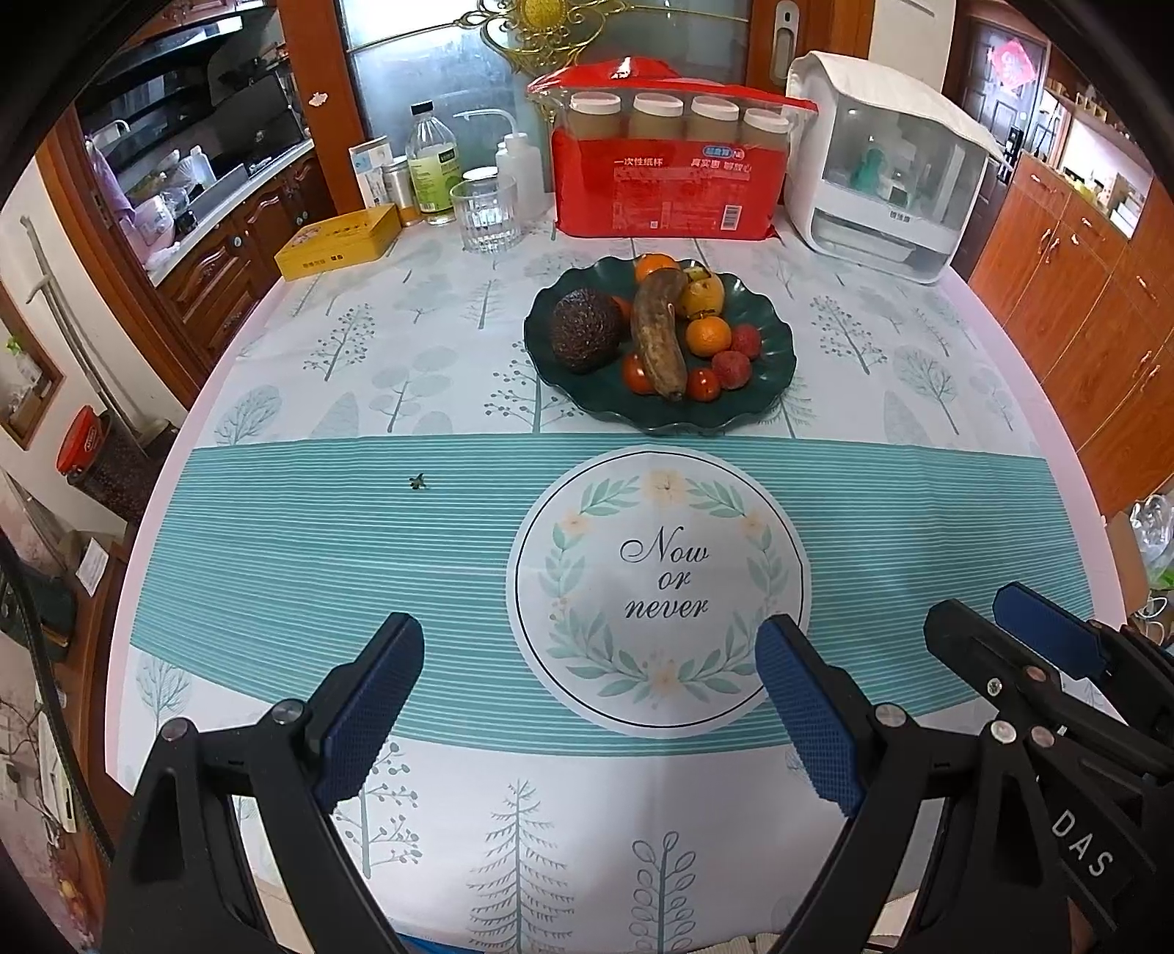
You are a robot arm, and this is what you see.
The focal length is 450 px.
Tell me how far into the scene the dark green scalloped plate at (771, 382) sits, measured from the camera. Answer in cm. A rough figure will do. The dark green scalloped plate at (771, 382) has a depth from the camera of 35 cm.
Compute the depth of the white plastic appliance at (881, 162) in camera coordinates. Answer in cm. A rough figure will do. The camera is separated from the white plastic appliance at (881, 162) by 38 cm.
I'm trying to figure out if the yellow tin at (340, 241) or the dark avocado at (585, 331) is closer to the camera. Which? Between the yellow tin at (340, 241) and the dark avocado at (585, 331), the one that comes first in depth is the dark avocado.
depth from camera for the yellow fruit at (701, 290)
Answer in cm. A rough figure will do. The yellow fruit at (701, 290) appears at a camera distance of 37 cm.
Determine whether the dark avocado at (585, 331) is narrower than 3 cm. No.
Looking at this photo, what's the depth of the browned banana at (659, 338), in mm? From the viewpoint of this photo, the browned banana at (659, 338) is 310 mm away.
